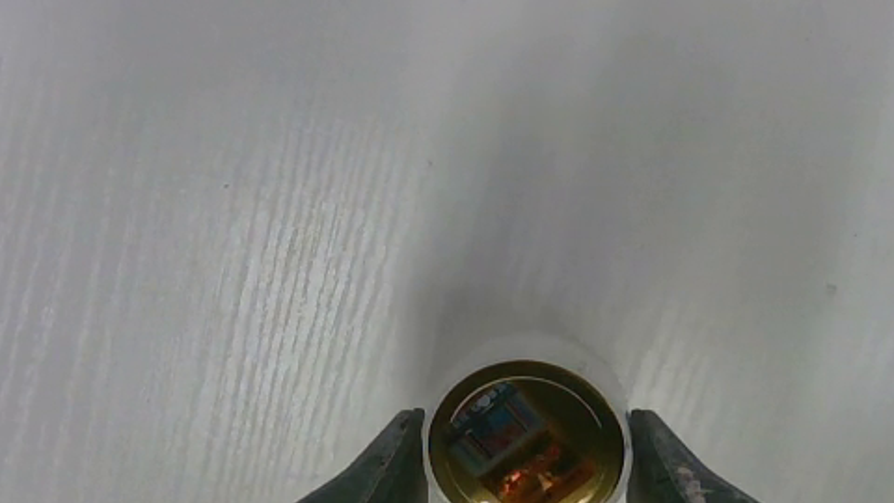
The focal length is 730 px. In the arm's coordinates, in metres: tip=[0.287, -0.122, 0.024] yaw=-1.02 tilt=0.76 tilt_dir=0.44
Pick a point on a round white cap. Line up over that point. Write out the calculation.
Round white cap: at (528, 455)
Going straight down, the gripper lands at: (528, 427)
Offset right in the image ~ -0.002 m
Offset up in the image ~ -0.001 m
Image right, in the arm's axes = (cos(yaw), sin(yaw)) = (cos(-1.02), sin(-1.02)) = (0.523, -0.852)
Image up, in the arm's axes = (-sin(yaw), cos(yaw)) = (0.852, 0.523)
Move = offset right * image right + offset up * image up = -0.002 * (0.523, -0.852) + (-0.001) * (0.852, 0.523) = (-0.002, 0.001) m
New position = tip + move = (0.287, -0.122) + (-0.002, 0.001) = (0.285, -0.121) m
Distance to move = sqrt((-0.002)**2 + 0.001**2) = 0.002 m
Lined up already (within 0.02 m)? 0.002 < 0.02, so yes
